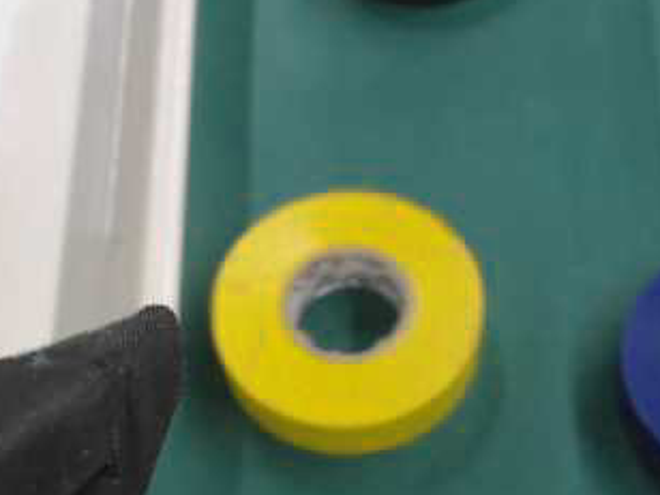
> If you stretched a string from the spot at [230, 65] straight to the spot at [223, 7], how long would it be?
Approximately 1.0 inches
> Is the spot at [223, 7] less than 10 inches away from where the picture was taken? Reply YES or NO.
NO
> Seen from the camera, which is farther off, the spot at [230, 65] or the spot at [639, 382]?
The spot at [230, 65]
